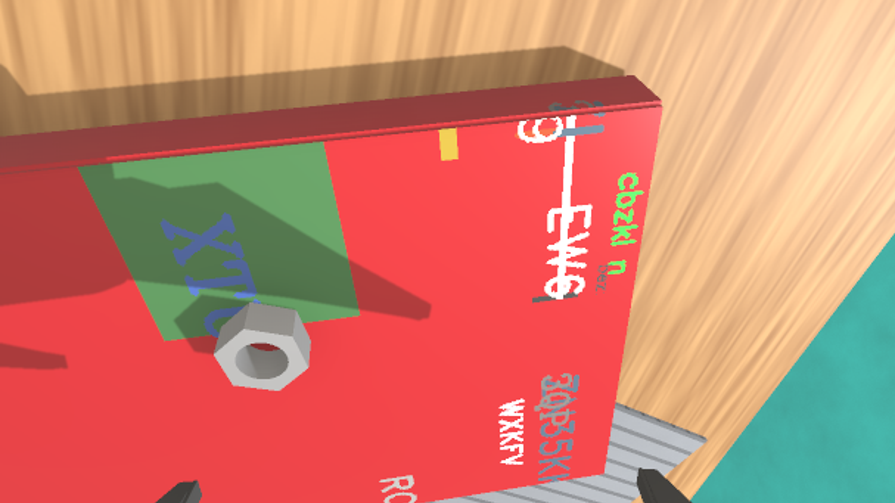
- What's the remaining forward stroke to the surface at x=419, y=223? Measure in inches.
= 1.3
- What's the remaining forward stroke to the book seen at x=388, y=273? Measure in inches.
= 1.3
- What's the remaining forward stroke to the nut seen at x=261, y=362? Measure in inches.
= 1.1
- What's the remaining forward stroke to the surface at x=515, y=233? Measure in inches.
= 1.4
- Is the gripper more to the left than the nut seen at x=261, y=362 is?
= no
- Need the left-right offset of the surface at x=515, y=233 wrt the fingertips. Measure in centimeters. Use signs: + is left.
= -2.3
